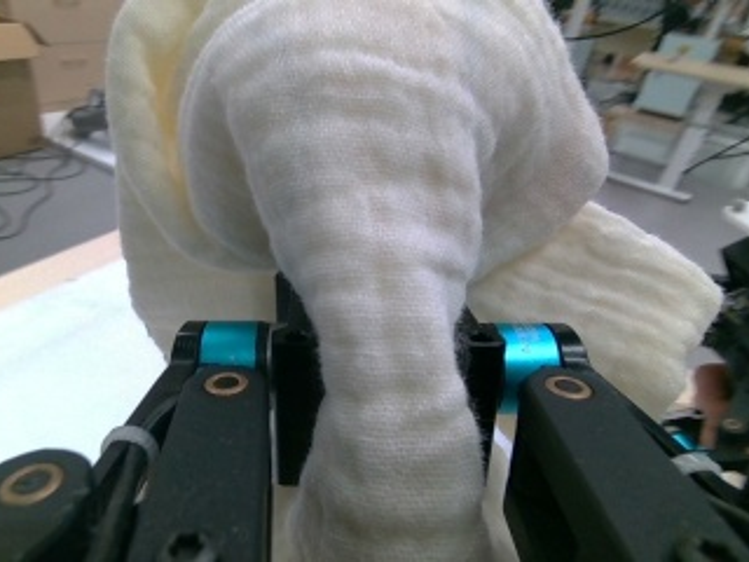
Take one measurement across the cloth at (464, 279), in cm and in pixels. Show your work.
Physical size ~ 14.8 cm
Edges: (132, 279), (705, 279)
Size in pixels = 705 - 132 = 573 px
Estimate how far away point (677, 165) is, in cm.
302.2
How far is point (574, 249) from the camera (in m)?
0.131
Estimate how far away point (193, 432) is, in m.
0.063
